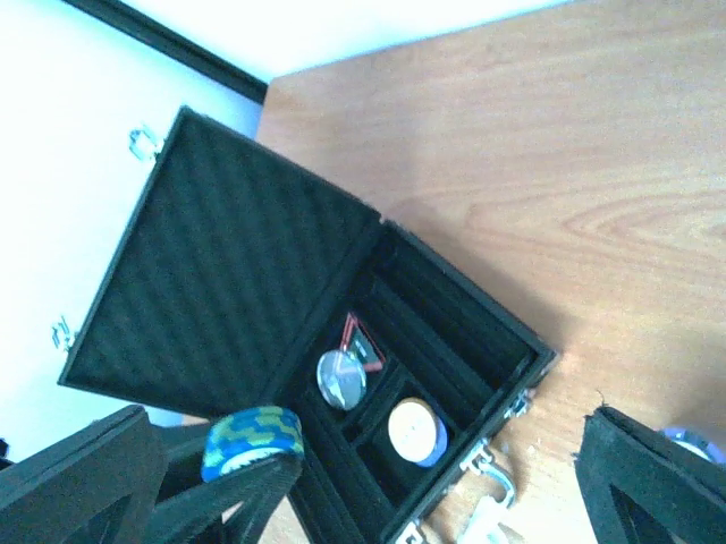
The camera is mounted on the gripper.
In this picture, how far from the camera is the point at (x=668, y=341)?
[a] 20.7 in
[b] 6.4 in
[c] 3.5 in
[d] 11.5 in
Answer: [d] 11.5 in
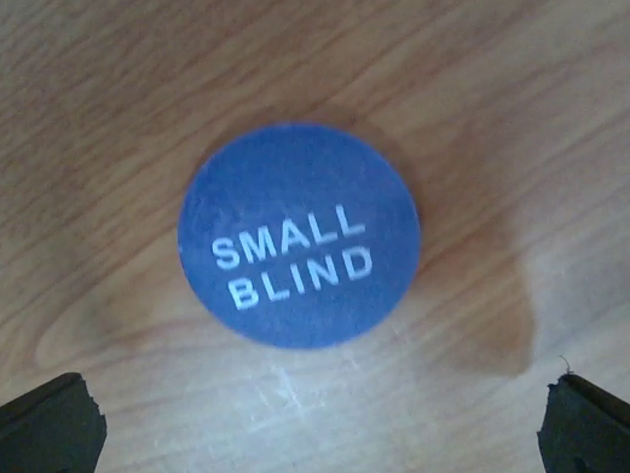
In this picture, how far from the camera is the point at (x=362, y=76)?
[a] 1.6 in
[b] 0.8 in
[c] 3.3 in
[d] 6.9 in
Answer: [c] 3.3 in
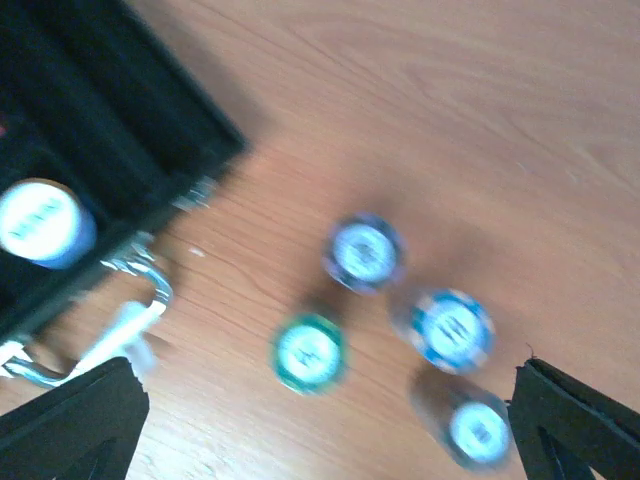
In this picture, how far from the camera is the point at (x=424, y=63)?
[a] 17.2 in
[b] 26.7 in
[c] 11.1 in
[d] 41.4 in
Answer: [c] 11.1 in
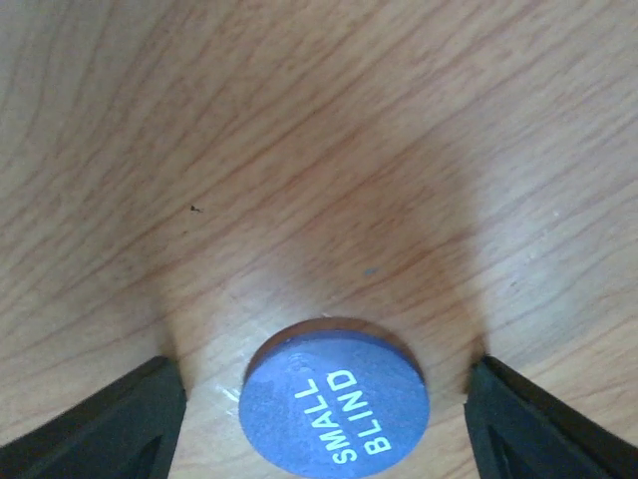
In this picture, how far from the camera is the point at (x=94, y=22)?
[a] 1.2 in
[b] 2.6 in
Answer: [b] 2.6 in
